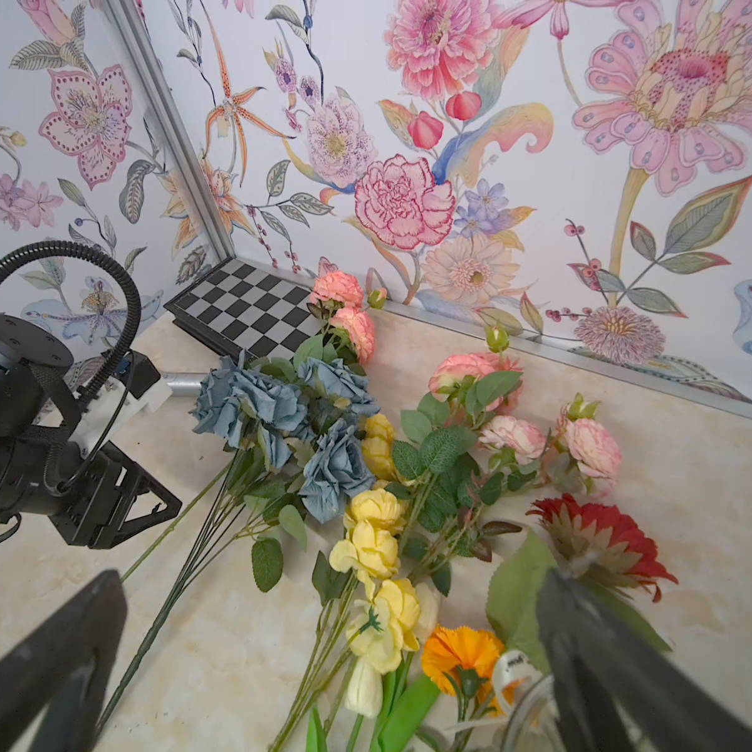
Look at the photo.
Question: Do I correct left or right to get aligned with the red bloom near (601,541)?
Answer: right

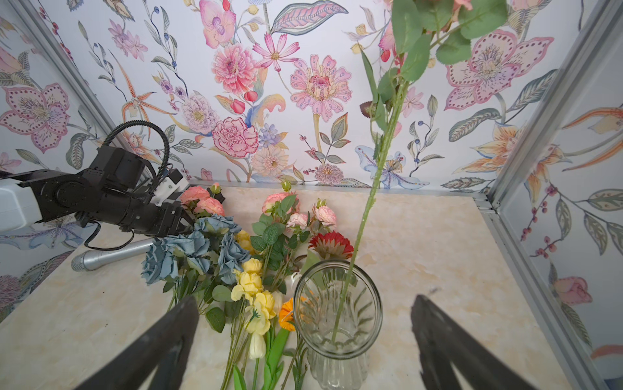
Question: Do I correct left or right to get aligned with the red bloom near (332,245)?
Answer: right

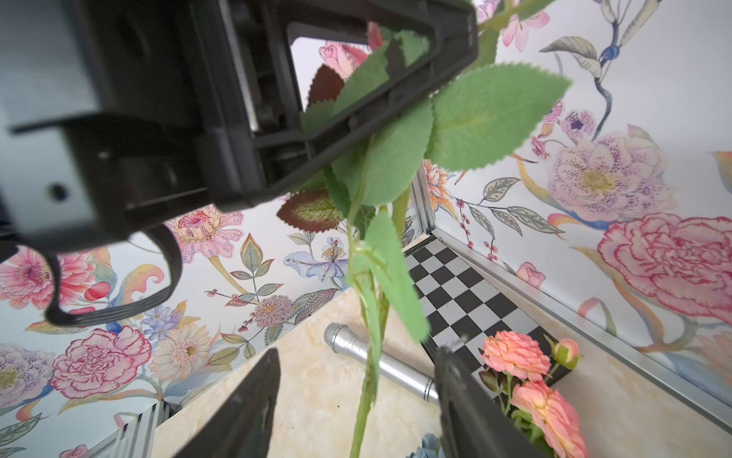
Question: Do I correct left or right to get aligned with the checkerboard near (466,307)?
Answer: right

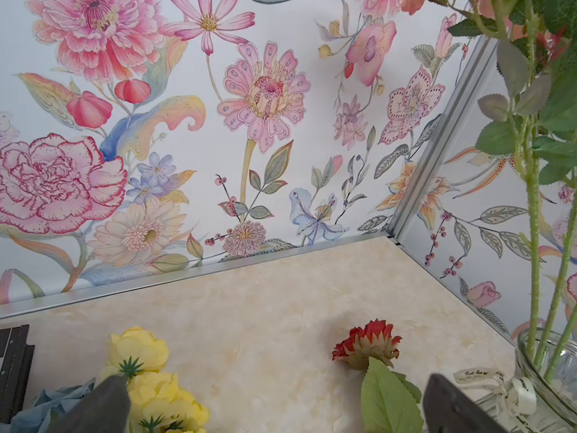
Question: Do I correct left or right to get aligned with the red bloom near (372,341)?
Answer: right

